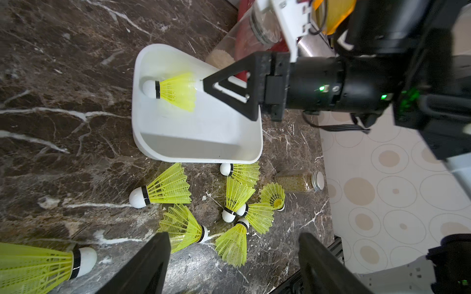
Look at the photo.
Seen from the wrist camera, the outlying shuttlecock at (179, 223) is offset from the fingertips by 9.0 centimeters to the left.
For the fingertips to be even with the outlying shuttlecock at (179, 223), the arm must advance 12.9 centimeters.
